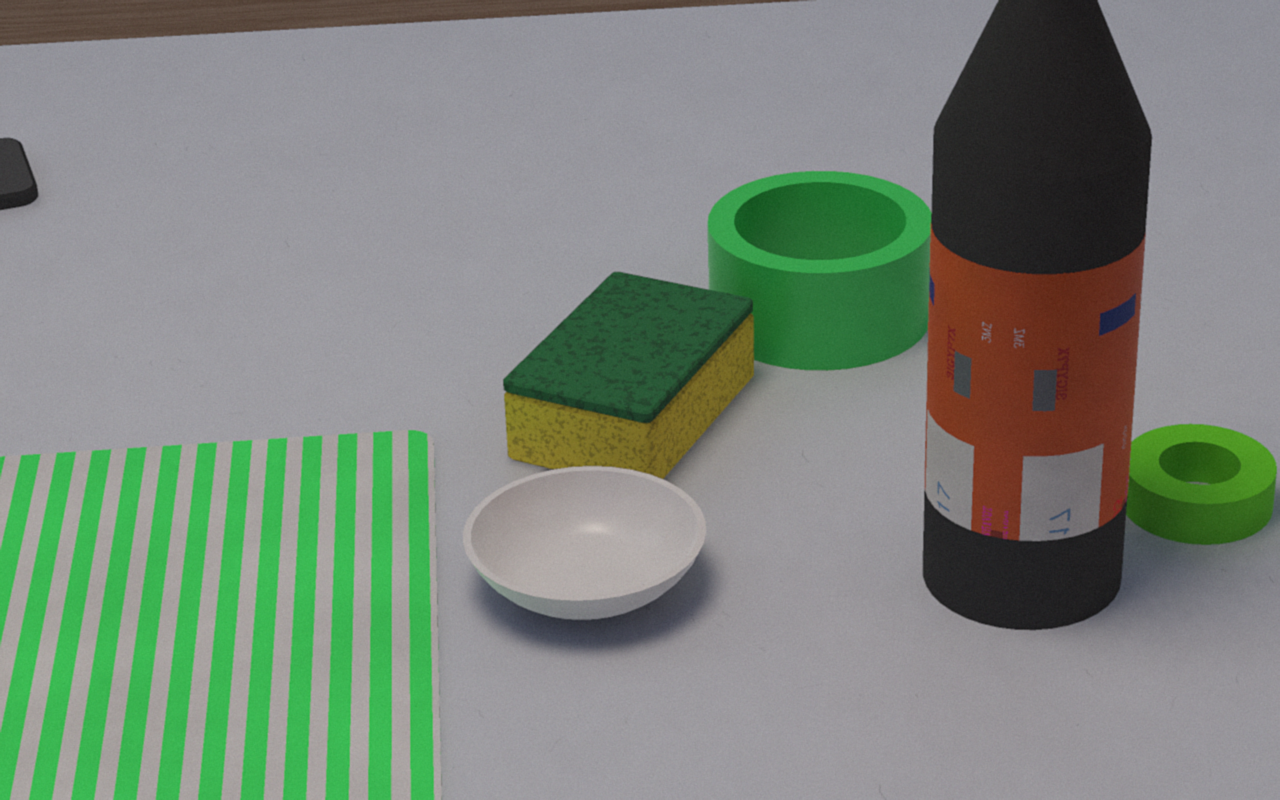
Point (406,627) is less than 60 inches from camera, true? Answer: yes
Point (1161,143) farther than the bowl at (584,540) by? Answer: 11.9 inches
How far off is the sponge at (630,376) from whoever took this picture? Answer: 44.4 inches
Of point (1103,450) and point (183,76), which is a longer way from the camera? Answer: point (183,76)
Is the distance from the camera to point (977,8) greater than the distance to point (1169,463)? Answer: yes
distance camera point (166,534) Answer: 43.5 inches
